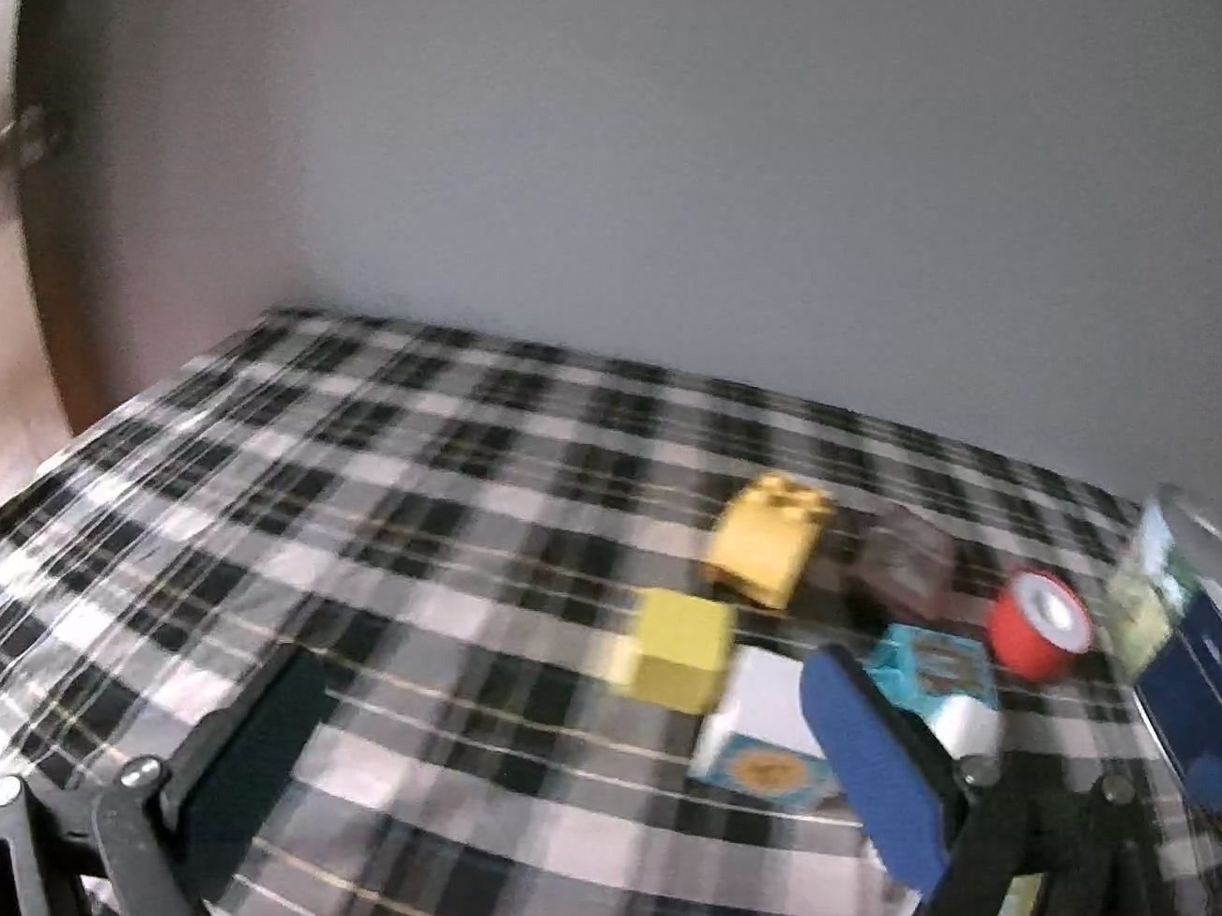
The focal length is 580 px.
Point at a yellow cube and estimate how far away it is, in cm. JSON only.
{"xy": [676, 650], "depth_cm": 16.6}
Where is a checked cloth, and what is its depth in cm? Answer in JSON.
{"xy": [295, 501], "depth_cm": 24.3}
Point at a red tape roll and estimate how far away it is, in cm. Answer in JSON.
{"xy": [1037, 623], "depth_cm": 18.1}
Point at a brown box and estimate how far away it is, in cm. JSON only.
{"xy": [905, 562], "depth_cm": 21.8}
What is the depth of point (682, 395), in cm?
36.2
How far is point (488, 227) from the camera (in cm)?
37.5
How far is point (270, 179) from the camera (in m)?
0.386
